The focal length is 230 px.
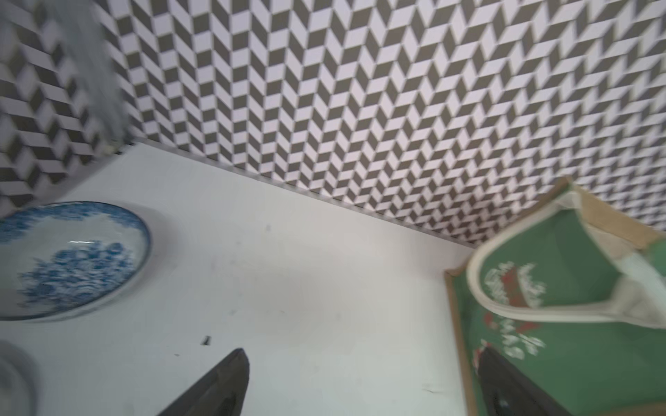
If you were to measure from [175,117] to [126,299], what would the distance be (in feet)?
0.963

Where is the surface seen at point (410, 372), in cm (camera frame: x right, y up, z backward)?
(8.5, -19.1, -30.6)

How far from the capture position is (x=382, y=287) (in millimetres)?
379

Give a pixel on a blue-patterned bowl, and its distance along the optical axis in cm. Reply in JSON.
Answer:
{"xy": [72, 259], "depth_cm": 26.3}

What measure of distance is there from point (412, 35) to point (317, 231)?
306 millimetres

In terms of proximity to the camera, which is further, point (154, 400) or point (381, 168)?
point (381, 168)

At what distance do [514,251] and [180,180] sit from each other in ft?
1.698

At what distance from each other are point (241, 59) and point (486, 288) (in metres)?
0.476

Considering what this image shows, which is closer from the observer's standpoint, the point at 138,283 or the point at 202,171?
the point at 138,283

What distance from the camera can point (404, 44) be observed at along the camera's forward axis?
0.321 meters

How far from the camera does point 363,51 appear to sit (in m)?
0.328

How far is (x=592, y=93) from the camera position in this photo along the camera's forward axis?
34.1cm

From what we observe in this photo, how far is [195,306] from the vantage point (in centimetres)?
27.4

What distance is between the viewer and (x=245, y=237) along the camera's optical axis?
14.20 inches

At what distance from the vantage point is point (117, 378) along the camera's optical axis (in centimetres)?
21.4

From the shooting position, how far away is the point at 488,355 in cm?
8.4

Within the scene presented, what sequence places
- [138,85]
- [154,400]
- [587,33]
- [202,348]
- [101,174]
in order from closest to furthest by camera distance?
[154,400] < [202,348] < [587,33] < [101,174] < [138,85]

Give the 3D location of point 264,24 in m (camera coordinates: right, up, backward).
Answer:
(-0.110, 0.246, -0.315)
